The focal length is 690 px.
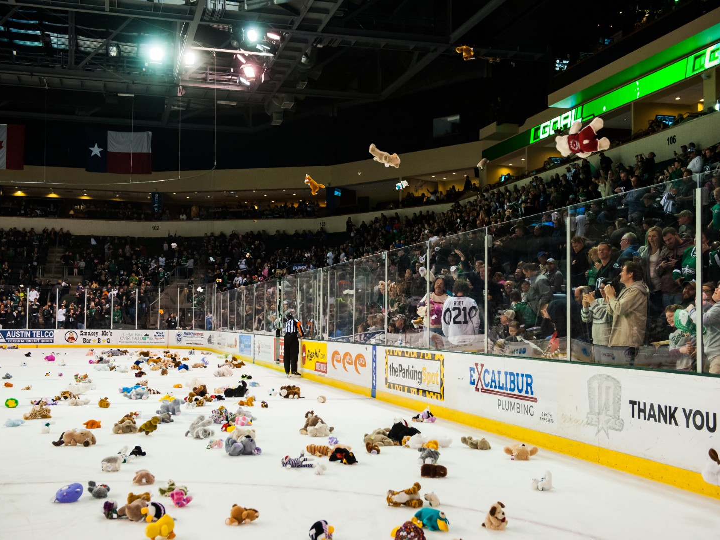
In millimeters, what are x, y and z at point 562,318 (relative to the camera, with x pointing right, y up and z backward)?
(2233, -537, -7552)

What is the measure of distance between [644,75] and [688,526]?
1766 centimetres

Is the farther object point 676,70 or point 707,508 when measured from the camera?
point 676,70

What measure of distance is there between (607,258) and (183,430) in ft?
17.8

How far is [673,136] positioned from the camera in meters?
17.4

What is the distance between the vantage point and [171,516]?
185 inches

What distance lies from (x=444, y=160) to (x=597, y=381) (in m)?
28.5

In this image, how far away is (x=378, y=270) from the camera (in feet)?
42.6

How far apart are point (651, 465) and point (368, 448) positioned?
2768 millimetres

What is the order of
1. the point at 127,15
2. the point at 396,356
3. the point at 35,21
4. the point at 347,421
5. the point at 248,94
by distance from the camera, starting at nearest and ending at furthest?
the point at 347,421
the point at 396,356
the point at 127,15
the point at 35,21
the point at 248,94

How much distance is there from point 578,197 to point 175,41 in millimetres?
15952

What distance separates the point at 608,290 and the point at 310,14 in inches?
671

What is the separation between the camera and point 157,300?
102 feet

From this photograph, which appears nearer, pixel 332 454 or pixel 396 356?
pixel 332 454

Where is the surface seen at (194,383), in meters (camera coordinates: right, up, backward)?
(-3.21, -2.20, -13.38)

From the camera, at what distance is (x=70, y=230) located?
140ft

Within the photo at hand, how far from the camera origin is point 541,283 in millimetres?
7890

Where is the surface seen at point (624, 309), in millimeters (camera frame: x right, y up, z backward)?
(2530, -380, -6543)

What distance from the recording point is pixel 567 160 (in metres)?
22.0

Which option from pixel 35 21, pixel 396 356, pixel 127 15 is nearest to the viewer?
pixel 396 356

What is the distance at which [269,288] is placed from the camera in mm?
20826

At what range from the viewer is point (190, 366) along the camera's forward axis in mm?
20236

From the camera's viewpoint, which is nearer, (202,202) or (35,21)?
(35,21)
